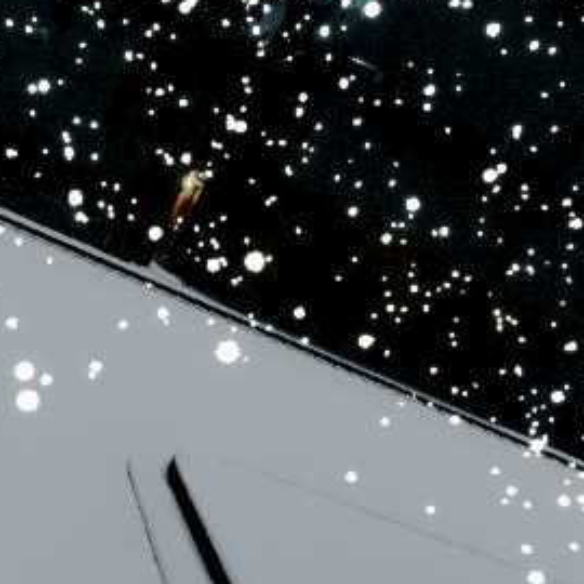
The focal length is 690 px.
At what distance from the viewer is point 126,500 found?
571 centimetres

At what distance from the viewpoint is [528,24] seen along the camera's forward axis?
94.2 feet

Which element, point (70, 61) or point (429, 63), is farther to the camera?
point (429, 63)

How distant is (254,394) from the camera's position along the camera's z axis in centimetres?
1326

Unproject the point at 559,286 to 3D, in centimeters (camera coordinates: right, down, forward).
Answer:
(1046, 5, 3172)

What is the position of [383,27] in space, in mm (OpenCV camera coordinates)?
(2766, -8895, 26185)

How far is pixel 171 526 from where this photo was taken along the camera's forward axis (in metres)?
5.51

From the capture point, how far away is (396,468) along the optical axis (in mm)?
13054

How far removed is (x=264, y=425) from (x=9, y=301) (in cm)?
468

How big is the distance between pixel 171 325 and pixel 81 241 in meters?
8.64

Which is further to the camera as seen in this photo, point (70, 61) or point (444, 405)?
point (444, 405)

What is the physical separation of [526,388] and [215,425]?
25535mm

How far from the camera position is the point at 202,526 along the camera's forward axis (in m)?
5.45

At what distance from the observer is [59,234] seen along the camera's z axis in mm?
22682

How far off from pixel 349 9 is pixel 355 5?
47 centimetres

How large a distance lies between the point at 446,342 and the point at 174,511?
83.8ft

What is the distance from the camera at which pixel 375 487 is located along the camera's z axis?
10767 millimetres

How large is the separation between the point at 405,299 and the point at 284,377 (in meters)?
12.9

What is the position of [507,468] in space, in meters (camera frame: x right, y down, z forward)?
(5.76, 5.06, 20.69)

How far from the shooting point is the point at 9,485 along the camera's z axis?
4.87 metres
